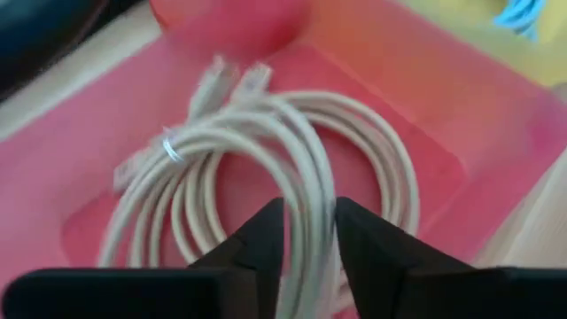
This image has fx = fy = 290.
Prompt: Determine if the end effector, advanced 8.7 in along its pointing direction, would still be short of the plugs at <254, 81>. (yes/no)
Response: No

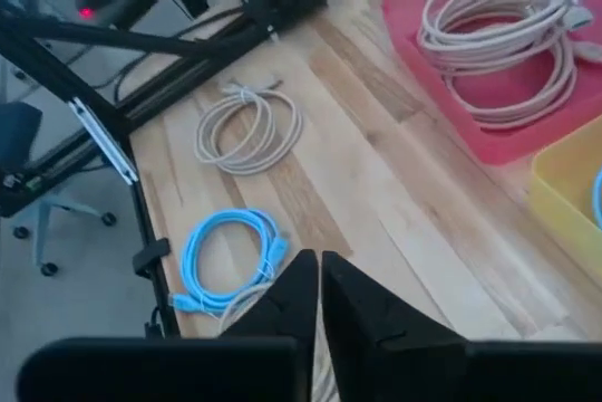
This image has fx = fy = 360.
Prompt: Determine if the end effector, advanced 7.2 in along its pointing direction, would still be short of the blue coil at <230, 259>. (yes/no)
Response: Yes

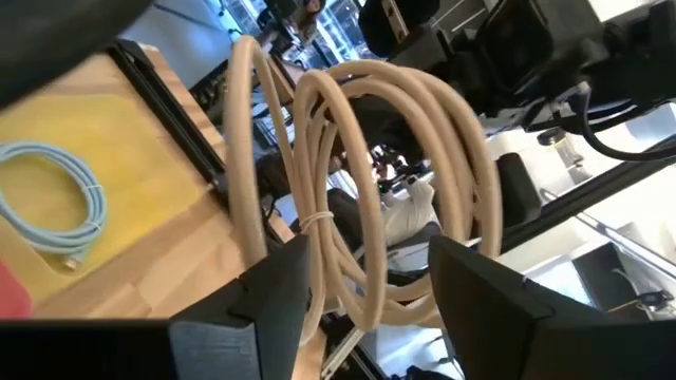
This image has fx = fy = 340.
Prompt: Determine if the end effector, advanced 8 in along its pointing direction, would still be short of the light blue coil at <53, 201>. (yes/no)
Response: Yes

